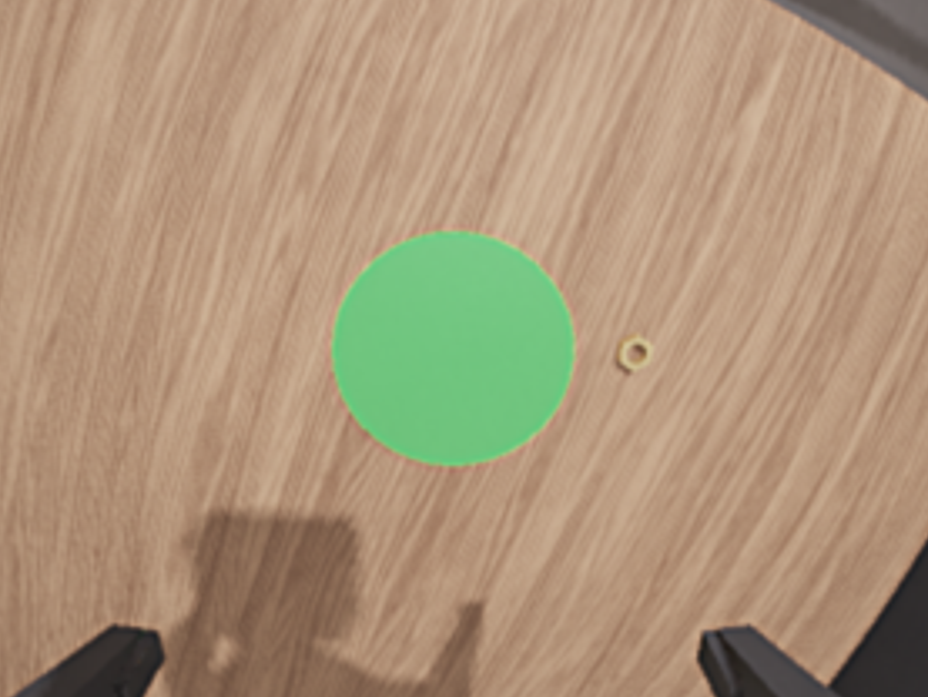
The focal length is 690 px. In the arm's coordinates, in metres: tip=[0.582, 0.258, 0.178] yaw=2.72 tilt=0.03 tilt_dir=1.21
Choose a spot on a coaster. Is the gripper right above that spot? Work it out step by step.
Coaster: pixel (453, 346)
Where the gripper would land: (440, 353)
Offset right in the picture ≈ 0.005 m
Offset up in the picture ≈ 0.002 m
Picture right, in the arm's axes = (cos(yaw), sin(yaw)) = (cos(2.72), sin(2.72)) = (-0.912, 0.409)
Picture up, in the arm's axes = (-sin(yaw), cos(yaw)) = (-0.409, -0.912)
Move = offset right * picture right + offset up * picture up = 0.005 * (-0.912, 0.409) + 0.002 * (-0.409, -0.912) = (-0.005, 0.000) m
Target = tip + move = (0.582, 0.258) + (-0.005, 0.000) = (0.577, 0.258) m
Distance to move = sqrt((-0.005)^2 + 0.000^2) = 0.005 m
Lined up (within 0.02 m)? 0.005 < 0.02, so yes
